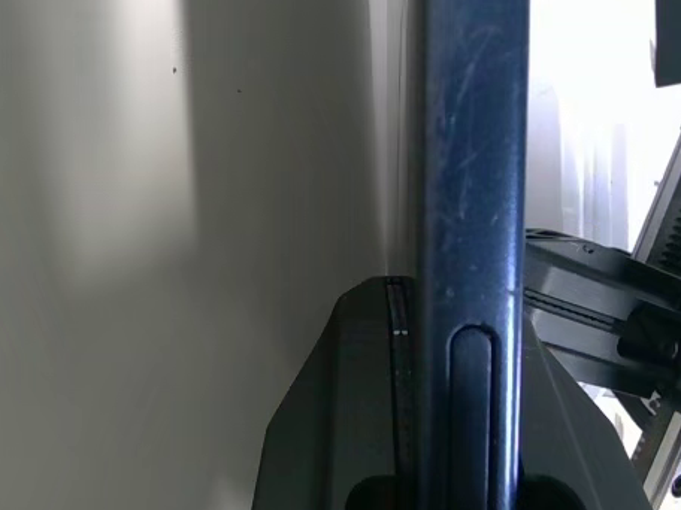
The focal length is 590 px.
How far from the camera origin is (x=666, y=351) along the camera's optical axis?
12.7 cm

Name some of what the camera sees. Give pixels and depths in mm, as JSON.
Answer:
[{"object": "phone", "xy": [472, 182], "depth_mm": 55}]

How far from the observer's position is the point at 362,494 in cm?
5.8

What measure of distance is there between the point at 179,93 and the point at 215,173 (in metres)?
0.013

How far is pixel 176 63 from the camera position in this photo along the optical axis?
88mm

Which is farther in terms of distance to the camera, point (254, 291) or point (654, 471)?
point (654, 471)

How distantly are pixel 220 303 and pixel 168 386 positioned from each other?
0.014m

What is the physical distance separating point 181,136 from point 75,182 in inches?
0.67

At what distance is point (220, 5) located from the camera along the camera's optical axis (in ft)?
0.304

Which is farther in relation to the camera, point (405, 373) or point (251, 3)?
point (251, 3)

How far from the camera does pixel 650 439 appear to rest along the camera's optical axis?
0.131 m

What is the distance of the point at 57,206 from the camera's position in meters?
0.077

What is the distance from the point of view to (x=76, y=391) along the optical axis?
0.079m

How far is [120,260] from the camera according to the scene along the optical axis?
8.2cm

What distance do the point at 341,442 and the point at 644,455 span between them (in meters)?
0.101

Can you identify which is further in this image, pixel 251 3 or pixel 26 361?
pixel 251 3

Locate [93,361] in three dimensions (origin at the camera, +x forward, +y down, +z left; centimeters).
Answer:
(8.0, 1.4, 3.3)

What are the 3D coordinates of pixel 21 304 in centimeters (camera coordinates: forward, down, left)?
(7.5, 0.6, 4.0)
